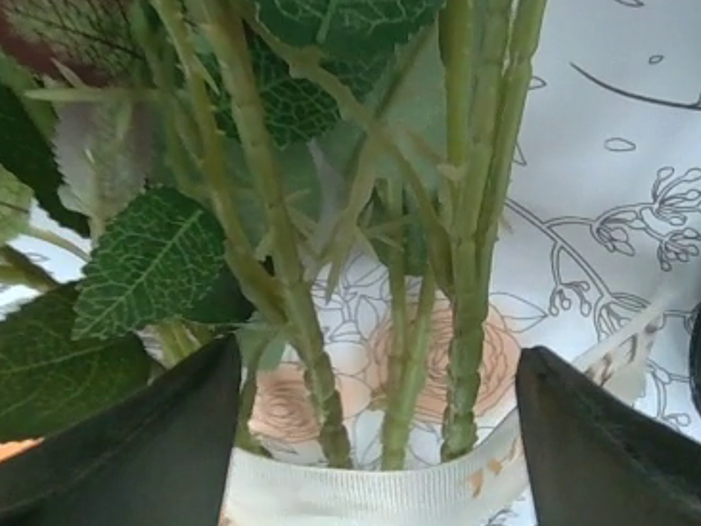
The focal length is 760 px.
### Report the depth value at the spot at pixel (188, 504). In centimetres, please.
11.0 cm

### Check if the spot at pixel (604, 10) is closer to camera than the spot at pixel (602, 372). Answer yes or no.
Yes

### Could you work out the distance between the spot at pixel (655, 224) and the spot at pixel (188, 504)? In centimetres, please.
12.2 cm

### Is the spot at pixel (655, 224) nearer than 30 cm to the camera or not? Answer yes or no.
Yes

### Does the camera see the spot at pixel (669, 479) at a greater distance than the spot at pixel (194, 284)? Answer yes or no.
No

### How far is it from the spot at pixel (623, 511) over to the spot at pixel (194, 284)? In centimetres, please.
7.4 cm

### How far off is the spot at pixel (604, 10) from the spot at pixel (602, 372)? In centimetres, please.
8.9 cm

